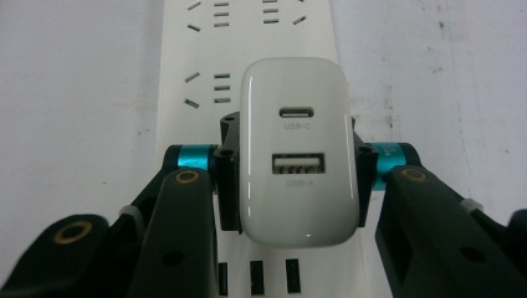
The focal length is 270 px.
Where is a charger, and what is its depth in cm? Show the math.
Position in the image: (300, 152)
Edge pixels: (298, 57), (298, 247)
Size in pixels = 247 - 57 = 190 px
Actual size: about 5.6 cm
Depth = focal length * actual size / size in pixels = 270 * 5.6 / 190 = 8.0 cm
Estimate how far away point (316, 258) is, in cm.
10.5
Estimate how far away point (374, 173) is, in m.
0.09
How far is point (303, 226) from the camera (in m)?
0.07
